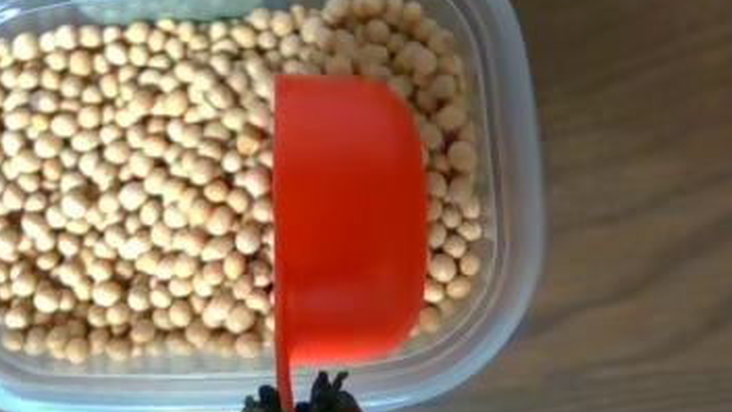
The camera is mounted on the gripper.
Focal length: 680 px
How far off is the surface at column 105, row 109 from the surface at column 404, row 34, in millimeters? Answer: 84 millimeters.
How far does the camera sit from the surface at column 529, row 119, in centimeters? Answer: 15.5 centimeters.
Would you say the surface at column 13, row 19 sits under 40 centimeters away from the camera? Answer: Yes.
